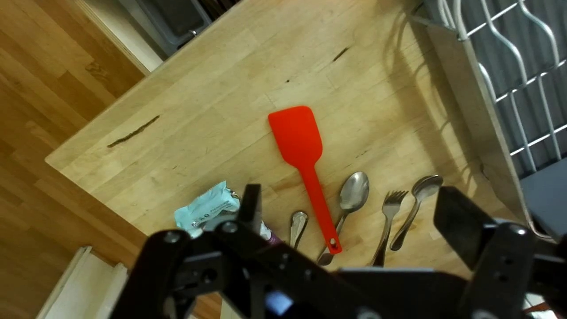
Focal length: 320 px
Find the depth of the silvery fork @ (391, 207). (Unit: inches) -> 19 inches or so.
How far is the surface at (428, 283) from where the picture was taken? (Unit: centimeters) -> The camera is 9 centimeters from the surface at (428, 283).
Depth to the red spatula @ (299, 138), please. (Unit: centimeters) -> I'd estimate 42 centimeters.
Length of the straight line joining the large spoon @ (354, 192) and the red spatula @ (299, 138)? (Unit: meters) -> Best guess: 0.12 meters.
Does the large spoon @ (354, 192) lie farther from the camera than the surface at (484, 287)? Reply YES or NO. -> YES.
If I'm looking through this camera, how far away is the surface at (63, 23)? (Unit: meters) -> Depth: 1.18 meters.
